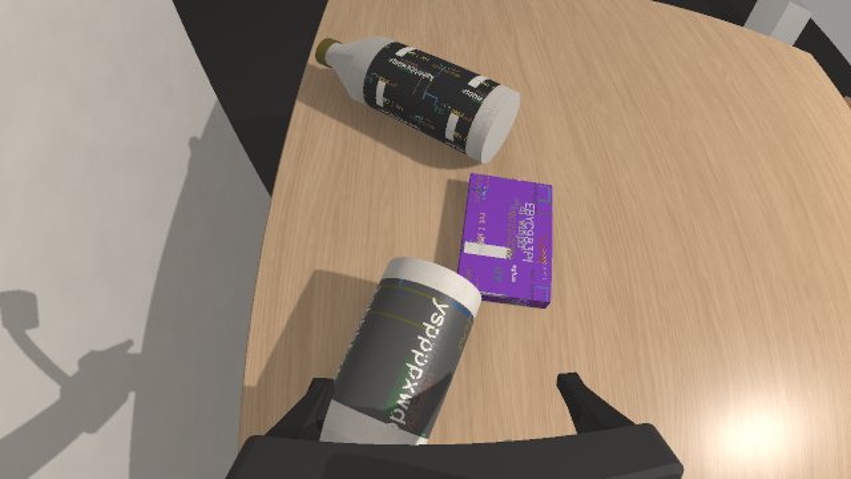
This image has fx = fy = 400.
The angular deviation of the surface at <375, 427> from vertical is 81 deg.
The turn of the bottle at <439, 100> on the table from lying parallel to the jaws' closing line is 35 deg.
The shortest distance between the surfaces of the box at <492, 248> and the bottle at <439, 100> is 0.011 m.
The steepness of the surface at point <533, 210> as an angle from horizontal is 0 deg.
